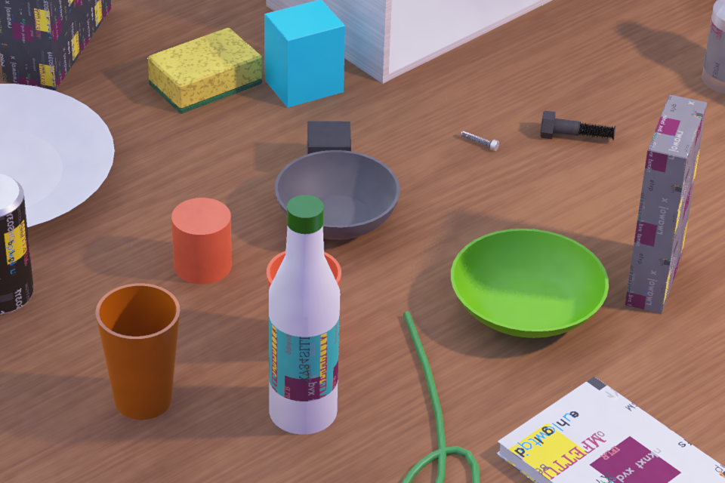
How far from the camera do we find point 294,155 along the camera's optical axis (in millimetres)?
2084

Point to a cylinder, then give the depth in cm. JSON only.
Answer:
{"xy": [202, 240], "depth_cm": 189.1}

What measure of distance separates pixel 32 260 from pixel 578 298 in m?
0.521

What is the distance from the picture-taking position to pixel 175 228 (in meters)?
1.898

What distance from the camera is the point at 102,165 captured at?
79.85 inches

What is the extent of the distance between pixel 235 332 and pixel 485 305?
0.236 metres

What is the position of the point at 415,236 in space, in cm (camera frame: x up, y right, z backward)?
(0.5, 5.2, -198.9)

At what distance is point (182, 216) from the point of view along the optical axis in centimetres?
190.6

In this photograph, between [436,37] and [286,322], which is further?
[436,37]

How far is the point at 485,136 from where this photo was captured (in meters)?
2.119

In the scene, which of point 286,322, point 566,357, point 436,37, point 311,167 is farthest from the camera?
point 436,37

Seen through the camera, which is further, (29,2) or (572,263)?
(29,2)

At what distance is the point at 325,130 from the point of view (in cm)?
204.7

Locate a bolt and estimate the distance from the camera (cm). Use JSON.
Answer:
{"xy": [481, 140], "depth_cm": 210.1}

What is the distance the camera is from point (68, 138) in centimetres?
208.1

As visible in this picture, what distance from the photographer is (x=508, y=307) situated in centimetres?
190.5

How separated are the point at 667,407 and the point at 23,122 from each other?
0.738 metres

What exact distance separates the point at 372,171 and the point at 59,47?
1.241 ft

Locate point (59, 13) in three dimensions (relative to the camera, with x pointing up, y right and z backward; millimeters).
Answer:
(239, -317, -2127)
